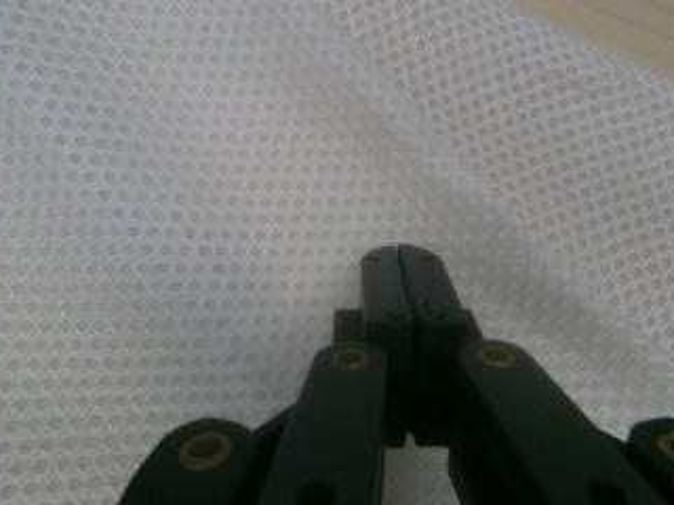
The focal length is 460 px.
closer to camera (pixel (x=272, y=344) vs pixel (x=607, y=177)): pixel (x=272, y=344)
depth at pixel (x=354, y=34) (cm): 14.6
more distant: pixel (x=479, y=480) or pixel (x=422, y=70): pixel (x=422, y=70)
